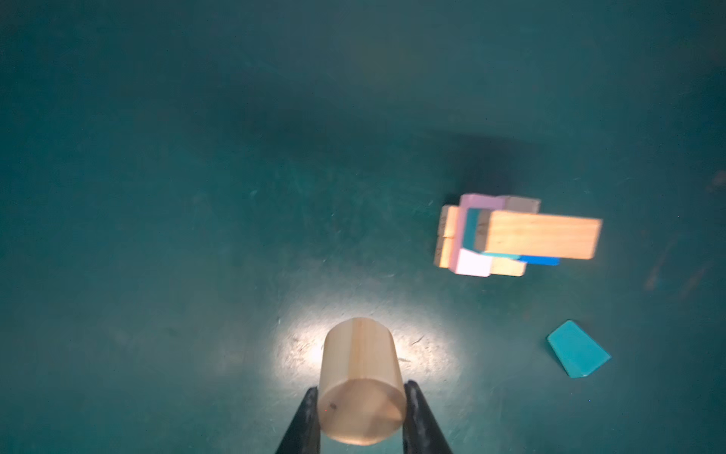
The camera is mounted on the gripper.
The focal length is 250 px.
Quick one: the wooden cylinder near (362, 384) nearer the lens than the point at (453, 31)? Yes
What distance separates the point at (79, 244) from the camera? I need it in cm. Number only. 20.6
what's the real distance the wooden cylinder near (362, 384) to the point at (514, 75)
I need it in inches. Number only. 10.1
